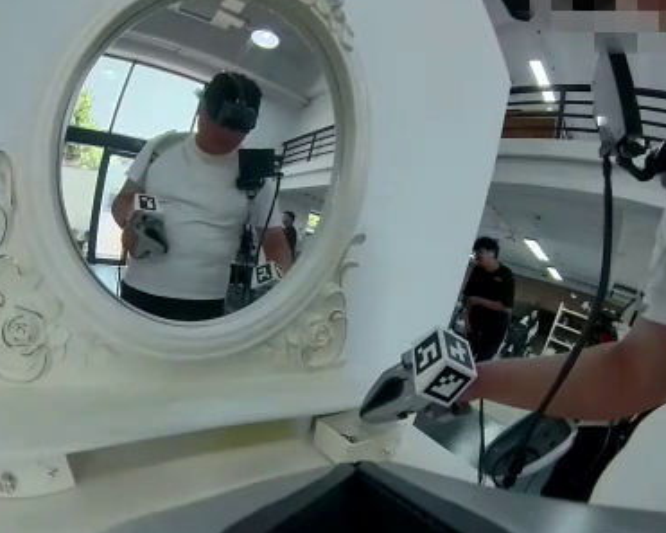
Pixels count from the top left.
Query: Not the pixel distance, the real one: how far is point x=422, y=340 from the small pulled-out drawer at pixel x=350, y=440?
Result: 23.5 cm
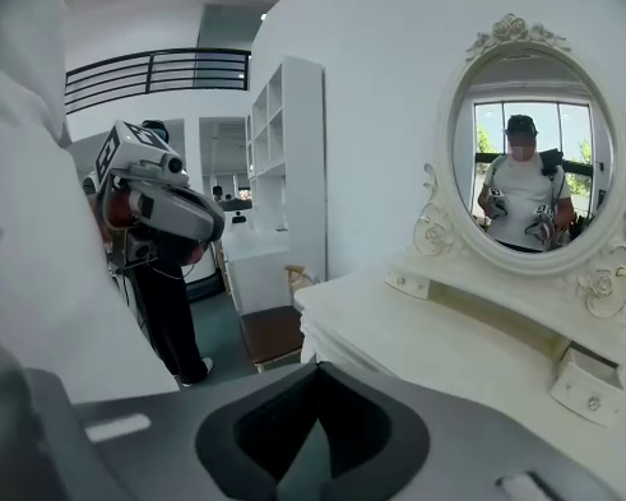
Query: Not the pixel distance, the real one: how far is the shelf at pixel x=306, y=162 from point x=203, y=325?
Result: 165.8 cm
